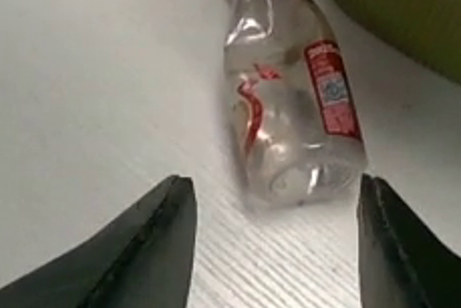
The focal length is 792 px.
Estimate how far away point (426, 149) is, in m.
0.421
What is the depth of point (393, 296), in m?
0.098
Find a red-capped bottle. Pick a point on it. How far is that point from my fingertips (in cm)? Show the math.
Where the fingertips would meet: at (274, 196), depth ~ 14.9 cm
Red-capped bottle: at (288, 87), depth ~ 38.1 cm
Forward = object depth - fingertip depth = 38.1 - 14.9 = 23.2 cm
Right of the fingertips ~ -0.3 cm
Down from the fingertips ~ -2.7 cm
Total distance = sqrt(forward**2 + right**2 + down**2) = sqrt(23.2**2 + (-0.3)**2 + (-2.7)**2) = 23.4 cm
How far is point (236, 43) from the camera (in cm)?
40.0
